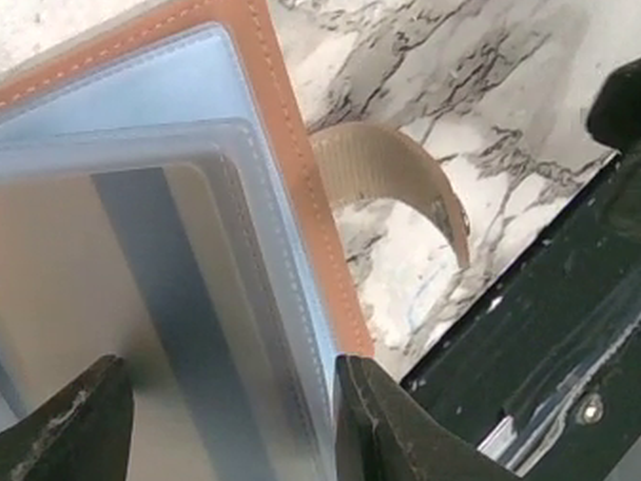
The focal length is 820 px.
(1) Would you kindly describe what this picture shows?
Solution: The picture shows a stack of flat items with stitched edges, in translucent, light blue and orange-brown layers, beside a curved beige strip on a white and grey marble-patterned surface, with black gripper parts and a dark green-black object at the right.
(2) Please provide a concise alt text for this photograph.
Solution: A close view of flat, stitched-edge items and a curved beige strip on a marble-patterned surface, with dark gripper parts in the foreground.
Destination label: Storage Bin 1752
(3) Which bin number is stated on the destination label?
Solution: Bin 1752
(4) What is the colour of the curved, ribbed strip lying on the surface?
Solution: The curved, ribbed strip is beige.
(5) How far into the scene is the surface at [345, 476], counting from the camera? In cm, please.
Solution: 13.7cm.
